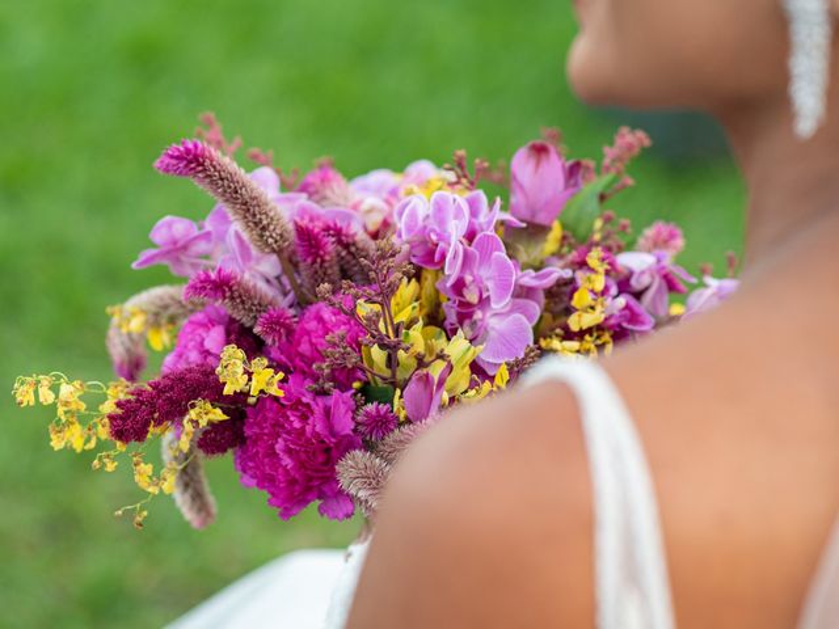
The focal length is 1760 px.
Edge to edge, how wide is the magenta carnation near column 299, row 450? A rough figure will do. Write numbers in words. seventy-three millimetres
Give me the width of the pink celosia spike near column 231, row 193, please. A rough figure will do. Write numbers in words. twenty millimetres
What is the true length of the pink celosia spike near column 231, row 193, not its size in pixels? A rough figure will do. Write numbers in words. ninety-five millimetres
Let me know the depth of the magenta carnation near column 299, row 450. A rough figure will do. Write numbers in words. nine hundred thirty millimetres
